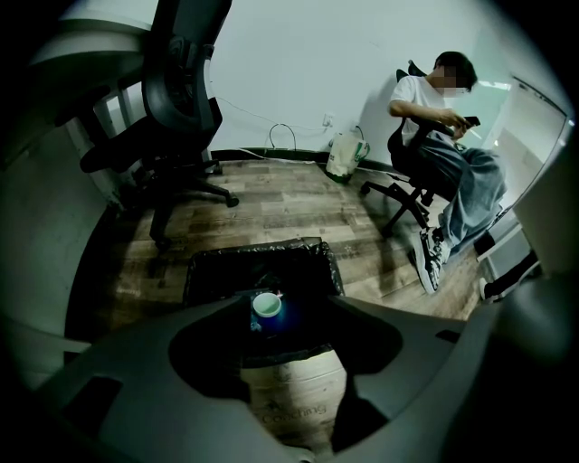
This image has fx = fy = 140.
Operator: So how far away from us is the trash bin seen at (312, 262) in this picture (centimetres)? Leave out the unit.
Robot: 28.7
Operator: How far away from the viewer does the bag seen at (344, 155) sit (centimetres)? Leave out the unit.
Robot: 85.0
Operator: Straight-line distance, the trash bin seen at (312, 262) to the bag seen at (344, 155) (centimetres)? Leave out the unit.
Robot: 88.2
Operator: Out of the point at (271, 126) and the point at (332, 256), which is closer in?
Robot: point at (332, 256)
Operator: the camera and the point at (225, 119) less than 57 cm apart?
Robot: No.
